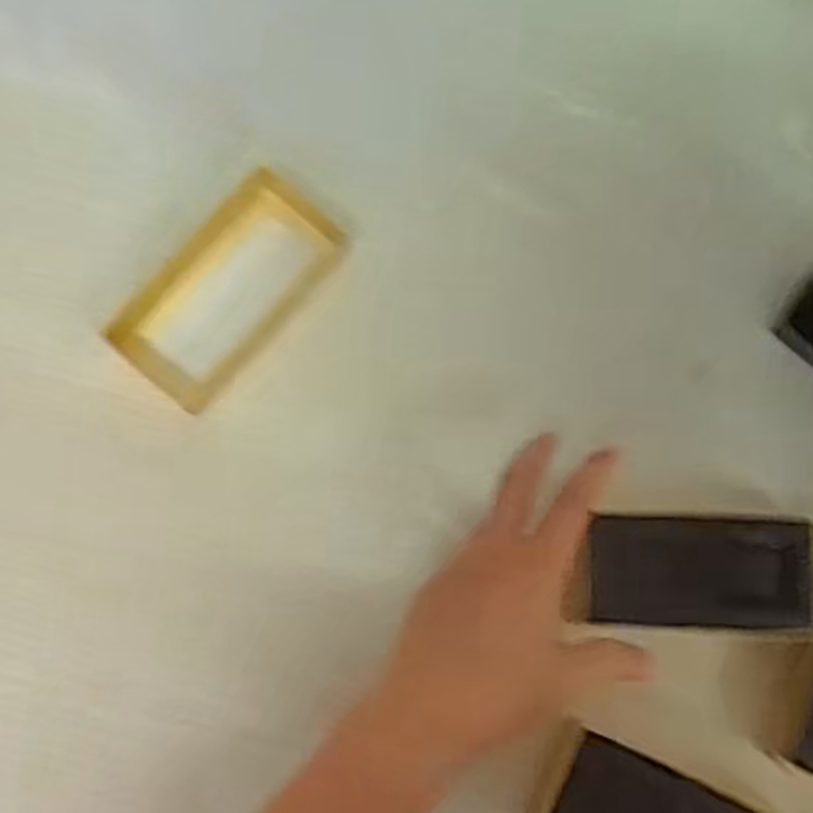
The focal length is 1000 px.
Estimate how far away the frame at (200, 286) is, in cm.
49.4
